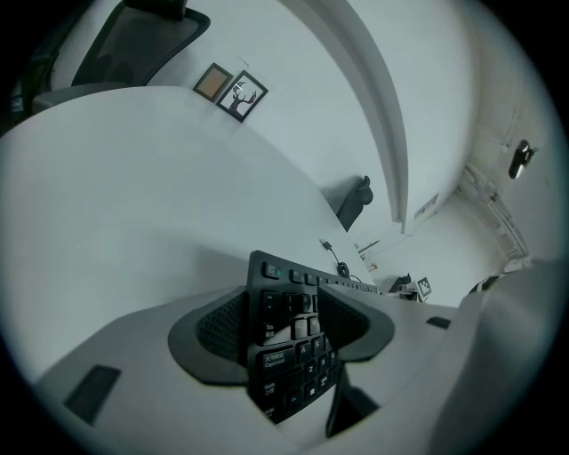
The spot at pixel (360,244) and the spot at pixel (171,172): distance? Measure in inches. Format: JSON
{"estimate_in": 99.8}
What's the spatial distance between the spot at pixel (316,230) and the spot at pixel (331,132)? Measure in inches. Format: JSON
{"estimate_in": 27.5}
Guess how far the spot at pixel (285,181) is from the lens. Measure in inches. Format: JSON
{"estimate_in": 16.2}
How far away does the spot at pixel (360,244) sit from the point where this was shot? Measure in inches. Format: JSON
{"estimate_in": 84.2}
